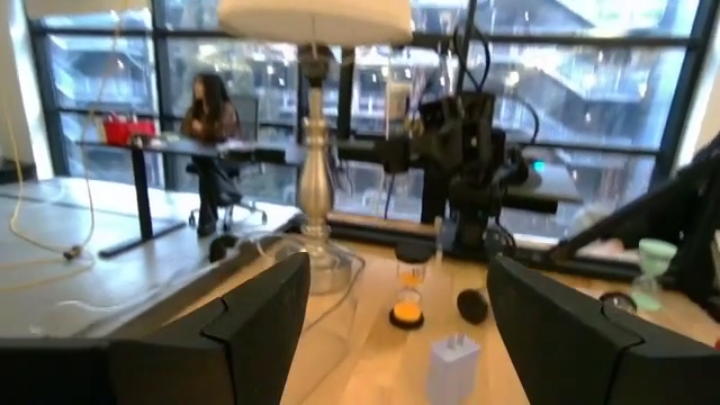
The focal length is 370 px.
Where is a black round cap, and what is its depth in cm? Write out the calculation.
Position in the image: (413, 253)
Edges: (395, 253), (433, 253)
Apparent size = 433 − 395 = 38 px
Actual size ≈ 4.8 cm
Depth = focal length × actual size ÷ apparent size = 370 × 4.8 ÷ 38 = 46.7 cm
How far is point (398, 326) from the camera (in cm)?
46.6
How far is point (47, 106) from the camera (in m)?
4.157
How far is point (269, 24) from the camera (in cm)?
42.6
